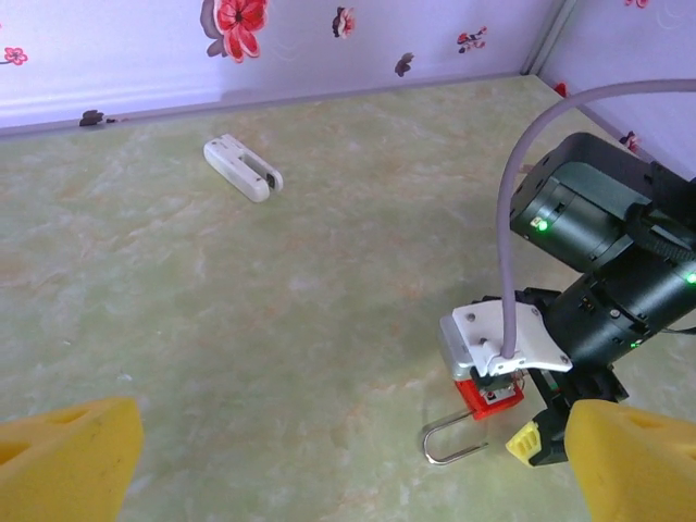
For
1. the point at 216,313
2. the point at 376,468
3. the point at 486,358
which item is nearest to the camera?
the point at 486,358

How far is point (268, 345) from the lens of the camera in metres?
0.389

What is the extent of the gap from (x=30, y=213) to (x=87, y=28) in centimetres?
22.5

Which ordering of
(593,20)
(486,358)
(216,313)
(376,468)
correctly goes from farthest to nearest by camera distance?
(593,20), (216,313), (376,468), (486,358)

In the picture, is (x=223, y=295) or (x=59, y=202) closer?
(x=223, y=295)

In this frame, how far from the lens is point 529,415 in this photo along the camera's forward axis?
386 millimetres

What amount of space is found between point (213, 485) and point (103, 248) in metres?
0.256

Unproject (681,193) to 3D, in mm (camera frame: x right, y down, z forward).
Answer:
(191, -39, 242)

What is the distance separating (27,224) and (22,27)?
22.0 centimetres

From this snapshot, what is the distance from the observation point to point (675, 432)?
2.79 inches

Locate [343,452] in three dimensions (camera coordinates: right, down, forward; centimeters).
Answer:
(-0.4, 15.4, 34.1)

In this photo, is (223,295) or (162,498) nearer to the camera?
(162,498)

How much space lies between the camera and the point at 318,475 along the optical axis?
1.073 ft

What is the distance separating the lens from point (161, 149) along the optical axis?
531 mm

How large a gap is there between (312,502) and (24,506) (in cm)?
29.3

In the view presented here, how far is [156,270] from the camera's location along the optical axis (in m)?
0.420

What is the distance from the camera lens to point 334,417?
0.358 meters

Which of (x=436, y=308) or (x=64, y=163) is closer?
(x=436, y=308)

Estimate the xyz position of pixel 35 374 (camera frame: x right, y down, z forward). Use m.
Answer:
(-0.252, 0.092, 0.341)

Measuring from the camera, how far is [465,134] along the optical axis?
2.174 ft

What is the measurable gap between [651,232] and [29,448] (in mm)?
273

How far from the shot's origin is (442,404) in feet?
1.246

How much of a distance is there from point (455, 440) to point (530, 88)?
2.275ft
